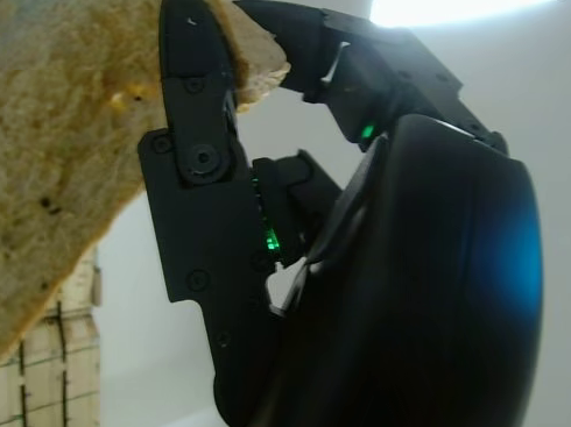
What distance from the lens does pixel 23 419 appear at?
3035mm

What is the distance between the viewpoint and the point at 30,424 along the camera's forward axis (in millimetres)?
3073

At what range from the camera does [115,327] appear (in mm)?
3389

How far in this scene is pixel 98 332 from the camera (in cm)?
330.3

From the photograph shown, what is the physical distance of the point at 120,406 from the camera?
3.477 metres

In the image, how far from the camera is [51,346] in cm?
309.0

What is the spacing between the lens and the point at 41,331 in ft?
9.990

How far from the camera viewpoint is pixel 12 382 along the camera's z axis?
9.682ft
